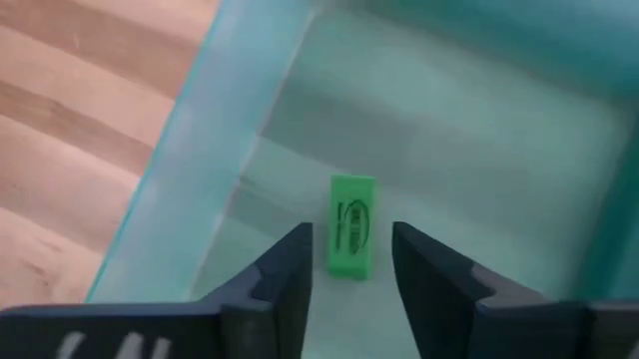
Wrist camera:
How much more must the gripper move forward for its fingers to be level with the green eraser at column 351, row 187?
Something like 0.05 meters.
